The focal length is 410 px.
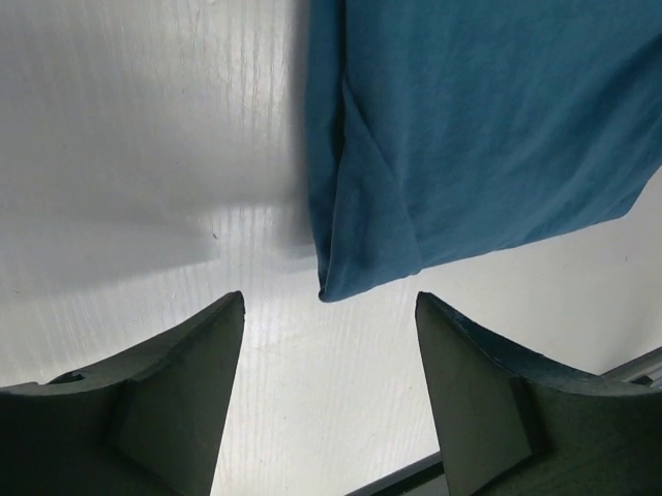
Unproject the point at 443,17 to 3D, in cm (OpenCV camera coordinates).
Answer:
(3.7, -8.1, 13.7)

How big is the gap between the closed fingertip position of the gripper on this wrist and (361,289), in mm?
28

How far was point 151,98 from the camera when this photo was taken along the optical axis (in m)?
0.126

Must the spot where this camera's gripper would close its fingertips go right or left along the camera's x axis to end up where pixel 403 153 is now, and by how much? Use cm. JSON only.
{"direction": "right", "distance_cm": 2.8}

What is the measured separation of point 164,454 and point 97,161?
9.3 centimetres

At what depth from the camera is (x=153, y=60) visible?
4.78 inches

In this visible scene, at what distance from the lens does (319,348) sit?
0.217m

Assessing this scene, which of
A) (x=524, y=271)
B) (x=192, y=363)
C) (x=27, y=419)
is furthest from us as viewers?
(x=524, y=271)

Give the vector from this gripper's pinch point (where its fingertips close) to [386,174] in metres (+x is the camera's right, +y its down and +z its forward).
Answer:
(0.021, -0.047, 0.002)

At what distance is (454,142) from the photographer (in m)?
0.166

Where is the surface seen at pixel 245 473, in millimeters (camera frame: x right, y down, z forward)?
(-53, 131, 241)

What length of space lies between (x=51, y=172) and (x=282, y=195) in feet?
0.254

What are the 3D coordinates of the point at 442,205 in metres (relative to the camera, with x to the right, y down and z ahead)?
(0.048, -0.022, 0.178)

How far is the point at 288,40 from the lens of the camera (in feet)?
0.446

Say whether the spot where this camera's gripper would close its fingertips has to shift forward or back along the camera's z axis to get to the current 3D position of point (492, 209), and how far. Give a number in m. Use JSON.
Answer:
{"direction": "forward", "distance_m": 0.049}

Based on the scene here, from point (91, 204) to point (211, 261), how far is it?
1.86 inches

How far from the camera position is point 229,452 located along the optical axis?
225mm

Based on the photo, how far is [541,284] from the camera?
295 millimetres

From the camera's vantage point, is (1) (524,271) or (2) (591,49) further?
(1) (524,271)

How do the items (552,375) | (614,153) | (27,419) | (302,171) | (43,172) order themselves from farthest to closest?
(614,153) → (302,171) → (43,172) → (552,375) → (27,419)

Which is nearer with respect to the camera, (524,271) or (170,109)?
(170,109)

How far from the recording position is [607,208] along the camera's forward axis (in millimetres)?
245

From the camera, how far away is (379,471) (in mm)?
319

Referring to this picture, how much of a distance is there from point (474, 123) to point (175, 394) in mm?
149

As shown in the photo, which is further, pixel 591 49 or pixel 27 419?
pixel 591 49

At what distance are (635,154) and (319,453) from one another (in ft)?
0.862

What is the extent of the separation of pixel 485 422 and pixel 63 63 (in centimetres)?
14.1
